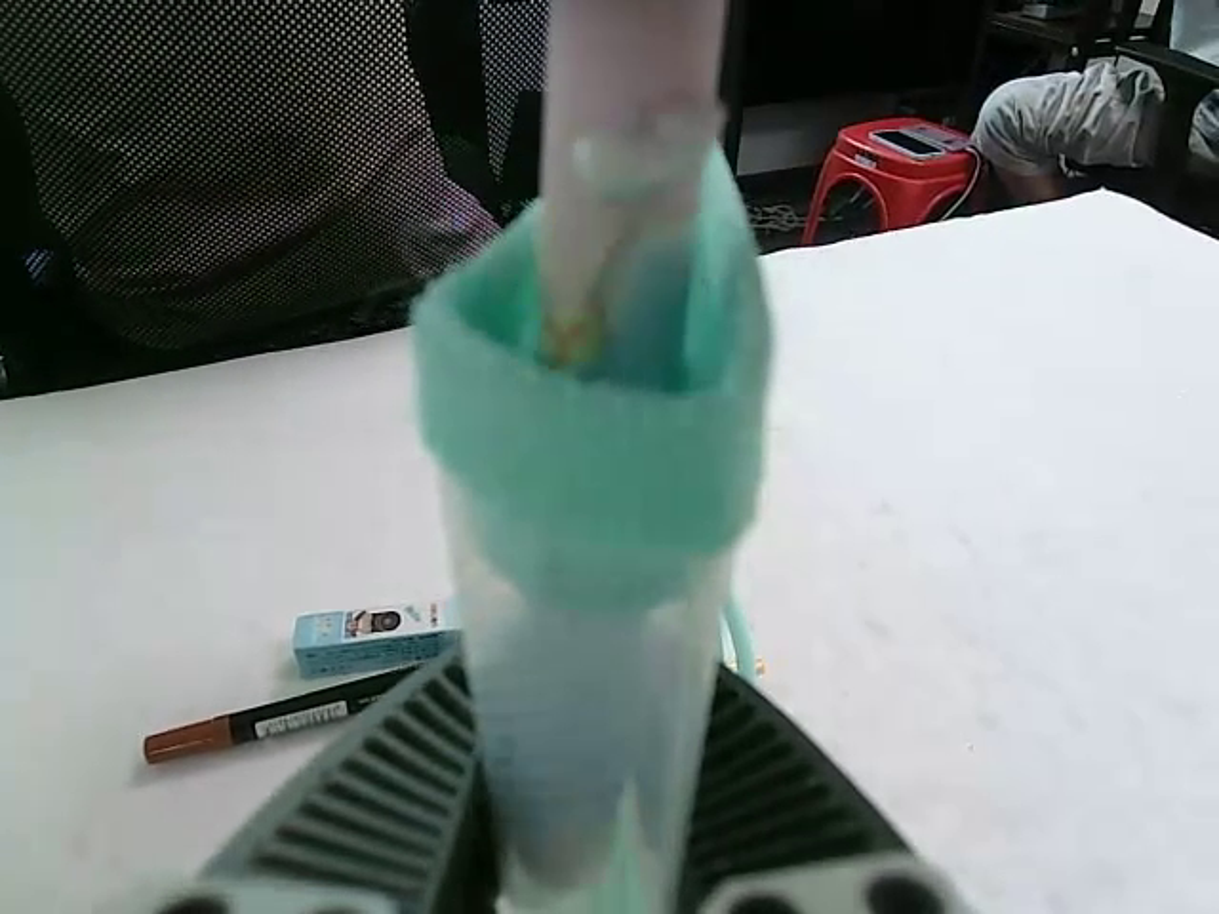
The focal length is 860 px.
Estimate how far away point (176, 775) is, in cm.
27.1
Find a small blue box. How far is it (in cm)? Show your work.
Position in the image: (408, 633)
Edge pixels: (372, 609), (379, 669)
Size in pixels = √((379 − 372)² + (669 − 609)²) = 60 px
Actual size ≈ 2.1 cm
Distance from the camera = focal length × actual size ÷ size in pixels = 860 × 2.1 ÷ 60 = 30.1 cm
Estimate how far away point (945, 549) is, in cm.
36.4
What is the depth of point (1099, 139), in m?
1.491
